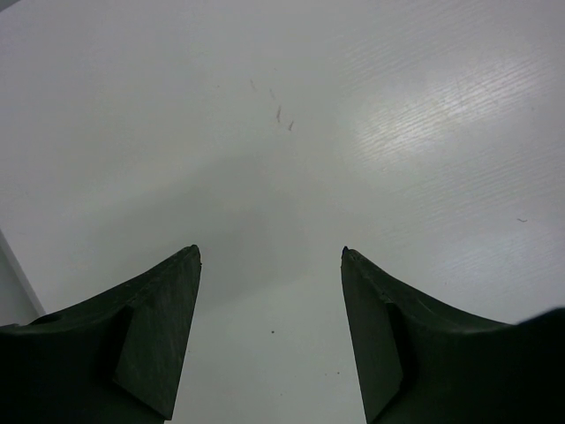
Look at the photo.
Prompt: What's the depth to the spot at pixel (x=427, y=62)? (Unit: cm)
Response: about 32.8 centimeters

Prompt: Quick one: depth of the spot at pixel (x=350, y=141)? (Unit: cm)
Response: about 34.6 centimeters

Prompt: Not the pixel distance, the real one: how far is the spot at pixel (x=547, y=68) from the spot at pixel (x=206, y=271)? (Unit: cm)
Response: about 39.2 centimeters

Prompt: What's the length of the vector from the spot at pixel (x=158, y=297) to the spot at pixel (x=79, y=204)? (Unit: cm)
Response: about 34.6 centimeters

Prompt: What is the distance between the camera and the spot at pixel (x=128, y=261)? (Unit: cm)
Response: about 38.9 centimeters

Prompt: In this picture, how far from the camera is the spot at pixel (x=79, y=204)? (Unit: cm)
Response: about 38.4 centimeters

